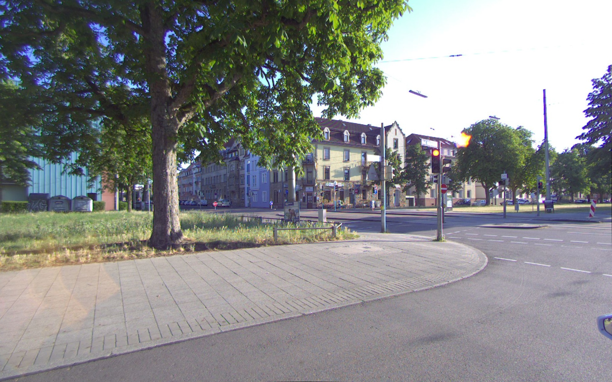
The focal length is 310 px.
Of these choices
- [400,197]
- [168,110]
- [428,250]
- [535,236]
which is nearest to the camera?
[168,110]

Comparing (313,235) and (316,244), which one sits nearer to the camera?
(316,244)

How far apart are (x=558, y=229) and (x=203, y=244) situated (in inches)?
555

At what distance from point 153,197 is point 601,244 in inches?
509

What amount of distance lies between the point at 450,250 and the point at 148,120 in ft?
27.0

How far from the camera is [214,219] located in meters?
16.4

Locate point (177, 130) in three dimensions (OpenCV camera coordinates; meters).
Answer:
(-3.69, -1.71, 8.88)

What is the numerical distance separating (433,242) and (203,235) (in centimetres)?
686

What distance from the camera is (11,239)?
8652mm

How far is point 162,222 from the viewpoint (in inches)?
302

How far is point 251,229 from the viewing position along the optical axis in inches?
444

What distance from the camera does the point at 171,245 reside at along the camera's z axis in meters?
7.58

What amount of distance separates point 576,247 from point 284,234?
27.7ft

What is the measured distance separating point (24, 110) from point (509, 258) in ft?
45.2

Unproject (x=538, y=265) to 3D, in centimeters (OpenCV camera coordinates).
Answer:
(499, 150, 681)

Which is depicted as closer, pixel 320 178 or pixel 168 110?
pixel 168 110

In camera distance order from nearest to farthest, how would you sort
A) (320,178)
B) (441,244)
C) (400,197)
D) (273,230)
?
1. (441,244)
2. (273,230)
3. (320,178)
4. (400,197)

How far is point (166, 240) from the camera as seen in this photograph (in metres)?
7.60

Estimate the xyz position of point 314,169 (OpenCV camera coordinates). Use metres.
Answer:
(1.11, -4.08, 55.70)

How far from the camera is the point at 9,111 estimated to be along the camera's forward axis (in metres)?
9.49

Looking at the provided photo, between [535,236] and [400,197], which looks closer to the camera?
[535,236]

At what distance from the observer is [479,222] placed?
16382 millimetres

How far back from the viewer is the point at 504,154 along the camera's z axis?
5511cm
